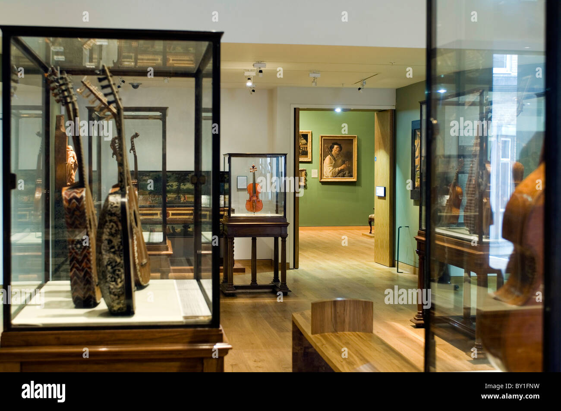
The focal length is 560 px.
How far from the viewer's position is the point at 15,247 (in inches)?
83.5

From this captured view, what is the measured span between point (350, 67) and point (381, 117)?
2493mm

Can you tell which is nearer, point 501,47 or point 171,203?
point 501,47

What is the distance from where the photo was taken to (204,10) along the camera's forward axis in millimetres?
5449

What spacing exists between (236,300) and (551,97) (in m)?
5.99

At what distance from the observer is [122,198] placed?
2123mm

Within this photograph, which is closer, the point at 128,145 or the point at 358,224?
the point at 128,145

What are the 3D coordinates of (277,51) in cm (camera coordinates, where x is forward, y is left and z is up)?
(607, 4, 167)

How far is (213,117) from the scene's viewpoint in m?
2.16

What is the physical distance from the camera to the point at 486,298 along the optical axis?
1.28 m

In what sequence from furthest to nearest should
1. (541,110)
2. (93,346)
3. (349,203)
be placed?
(349,203), (93,346), (541,110)

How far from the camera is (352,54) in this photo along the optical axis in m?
6.27

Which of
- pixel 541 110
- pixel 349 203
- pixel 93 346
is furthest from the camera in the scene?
pixel 349 203

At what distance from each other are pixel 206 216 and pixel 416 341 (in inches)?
133

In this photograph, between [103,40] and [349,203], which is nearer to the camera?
[103,40]

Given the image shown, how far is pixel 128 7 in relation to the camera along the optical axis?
17.6 feet

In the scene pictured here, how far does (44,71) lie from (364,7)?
422 cm

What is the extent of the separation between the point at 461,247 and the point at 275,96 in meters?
7.96

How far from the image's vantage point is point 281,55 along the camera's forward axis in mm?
6348

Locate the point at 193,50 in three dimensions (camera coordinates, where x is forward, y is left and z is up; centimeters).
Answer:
(217, 34, 60)

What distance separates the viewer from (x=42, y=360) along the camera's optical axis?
2068mm

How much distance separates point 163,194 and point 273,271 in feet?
19.6

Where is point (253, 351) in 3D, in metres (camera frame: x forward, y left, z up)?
(4.71, 0.22, -1.23)
